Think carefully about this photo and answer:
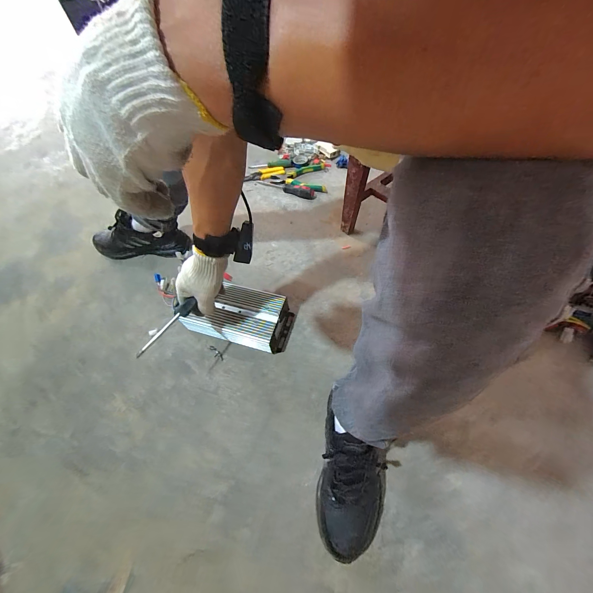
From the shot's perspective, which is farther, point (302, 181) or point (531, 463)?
point (302, 181)

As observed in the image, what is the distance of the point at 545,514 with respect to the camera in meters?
0.46

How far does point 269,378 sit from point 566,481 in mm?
564

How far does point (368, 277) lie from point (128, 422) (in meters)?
0.64

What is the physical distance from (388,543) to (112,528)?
18.52 inches

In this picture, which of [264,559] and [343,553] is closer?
[343,553]

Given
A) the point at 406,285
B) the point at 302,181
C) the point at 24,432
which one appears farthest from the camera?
the point at 302,181

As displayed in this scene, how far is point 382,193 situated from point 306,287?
321 mm

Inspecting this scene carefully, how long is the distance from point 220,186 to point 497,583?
73.0cm

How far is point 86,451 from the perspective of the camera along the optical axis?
0.54 metres

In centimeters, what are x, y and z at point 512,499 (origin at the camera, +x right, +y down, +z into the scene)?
(37.3, 35.1, 46.9)

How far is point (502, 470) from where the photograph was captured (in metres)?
0.49

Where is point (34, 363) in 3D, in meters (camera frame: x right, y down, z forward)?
(-0.598, 0.152, 0.621)

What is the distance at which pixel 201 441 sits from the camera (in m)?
0.54

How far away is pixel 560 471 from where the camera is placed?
485 millimetres

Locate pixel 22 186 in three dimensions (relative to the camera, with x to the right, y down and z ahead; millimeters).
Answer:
(-1058, -426, 1052)

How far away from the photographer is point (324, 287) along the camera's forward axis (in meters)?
0.71

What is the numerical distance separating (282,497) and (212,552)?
13.1 cm

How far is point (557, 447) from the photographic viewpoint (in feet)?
1.68

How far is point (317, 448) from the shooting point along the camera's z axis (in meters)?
0.52

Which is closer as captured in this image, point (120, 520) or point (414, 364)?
point (414, 364)

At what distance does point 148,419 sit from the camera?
56.2 cm

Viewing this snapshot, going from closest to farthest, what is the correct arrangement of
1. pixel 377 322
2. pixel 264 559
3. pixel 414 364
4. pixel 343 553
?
1. pixel 414 364
2. pixel 377 322
3. pixel 343 553
4. pixel 264 559
